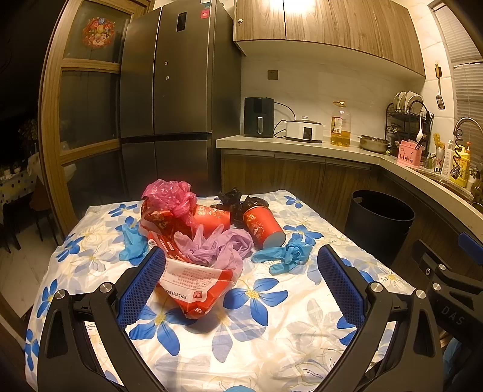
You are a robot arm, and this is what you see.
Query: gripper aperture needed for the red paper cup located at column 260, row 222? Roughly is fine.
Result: 0.06 m
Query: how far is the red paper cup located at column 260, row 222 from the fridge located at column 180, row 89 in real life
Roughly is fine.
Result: 0.89 m
